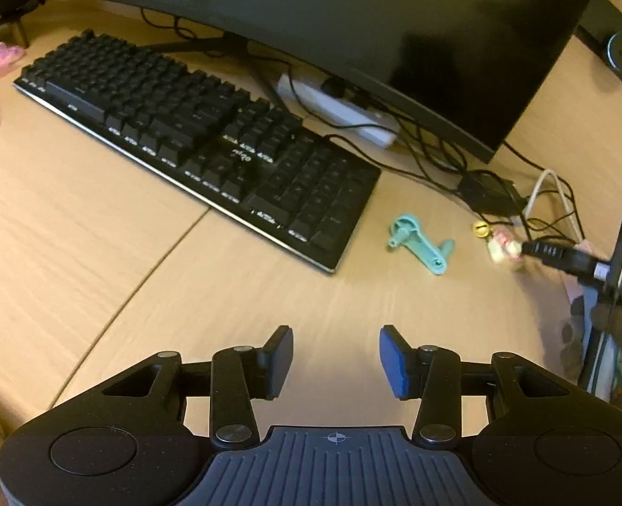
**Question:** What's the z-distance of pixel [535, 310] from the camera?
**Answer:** Approximately 36 cm.

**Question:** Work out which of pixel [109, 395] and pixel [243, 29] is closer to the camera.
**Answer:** The nearer one is pixel [109, 395].

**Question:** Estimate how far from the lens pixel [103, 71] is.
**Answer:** Roughly 28 cm from the viewpoint.

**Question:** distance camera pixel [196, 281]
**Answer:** 23 cm.

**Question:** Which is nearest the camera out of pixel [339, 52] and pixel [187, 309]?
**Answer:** Going with pixel [187, 309].

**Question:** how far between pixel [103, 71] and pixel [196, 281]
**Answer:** Roughly 26 cm.

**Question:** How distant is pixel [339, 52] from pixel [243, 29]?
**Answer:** They're about 12 cm apart.

